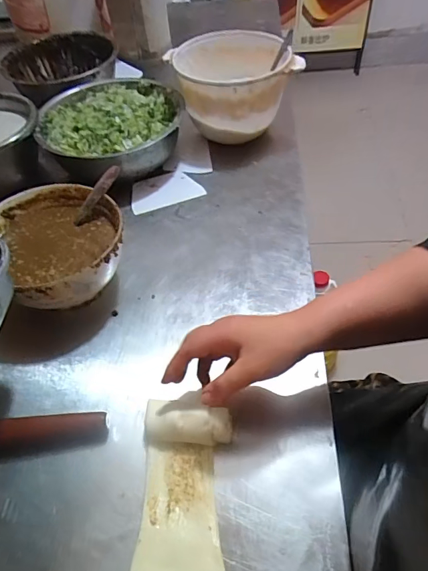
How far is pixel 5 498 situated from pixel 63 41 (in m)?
0.935

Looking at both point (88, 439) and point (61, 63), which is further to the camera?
point (61, 63)

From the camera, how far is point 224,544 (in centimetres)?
33.1

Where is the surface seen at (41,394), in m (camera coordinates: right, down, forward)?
(-0.194, 0.125, 0.449)

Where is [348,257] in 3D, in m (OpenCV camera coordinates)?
(0.576, -0.104, 1.786)

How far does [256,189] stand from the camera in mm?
680

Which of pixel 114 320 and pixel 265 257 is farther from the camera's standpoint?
pixel 265 257

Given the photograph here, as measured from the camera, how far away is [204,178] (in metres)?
0.710

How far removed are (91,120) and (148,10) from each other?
0.417 metres

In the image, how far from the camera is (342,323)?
1.134ft

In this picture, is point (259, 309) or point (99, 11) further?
point (99, 11)

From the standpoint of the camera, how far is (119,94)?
2.472ft

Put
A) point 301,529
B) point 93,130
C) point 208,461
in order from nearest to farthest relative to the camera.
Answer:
point 301,529, point 208,461, point 93,130

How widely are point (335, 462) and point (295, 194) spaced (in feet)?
1.411

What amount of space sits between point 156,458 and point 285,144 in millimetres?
587

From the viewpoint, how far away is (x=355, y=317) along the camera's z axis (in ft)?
1.136

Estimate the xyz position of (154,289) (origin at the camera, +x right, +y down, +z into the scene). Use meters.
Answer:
(-0.078, 0.010, 0.542)

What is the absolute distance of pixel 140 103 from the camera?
748mm

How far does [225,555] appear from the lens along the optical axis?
0.324 meters

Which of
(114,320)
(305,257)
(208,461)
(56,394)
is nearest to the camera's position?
(208,461)

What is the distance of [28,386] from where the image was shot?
457mm

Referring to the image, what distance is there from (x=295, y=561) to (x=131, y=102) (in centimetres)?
70.4

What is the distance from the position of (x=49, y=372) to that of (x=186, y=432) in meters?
0.189
